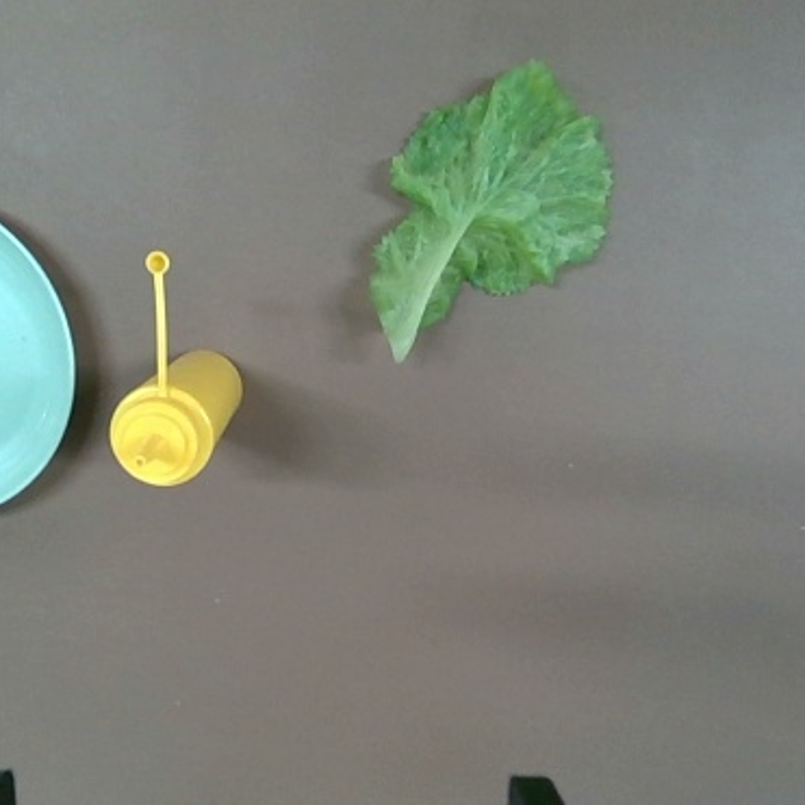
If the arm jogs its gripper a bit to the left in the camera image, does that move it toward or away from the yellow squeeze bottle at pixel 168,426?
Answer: toward
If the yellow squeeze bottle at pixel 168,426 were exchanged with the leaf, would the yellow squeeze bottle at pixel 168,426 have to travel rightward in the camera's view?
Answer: yes
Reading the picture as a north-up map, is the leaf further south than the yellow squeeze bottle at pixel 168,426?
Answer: no
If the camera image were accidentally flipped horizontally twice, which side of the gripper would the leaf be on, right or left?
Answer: right
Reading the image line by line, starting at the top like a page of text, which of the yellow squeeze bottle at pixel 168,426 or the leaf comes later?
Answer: the yellow squeeze bottle
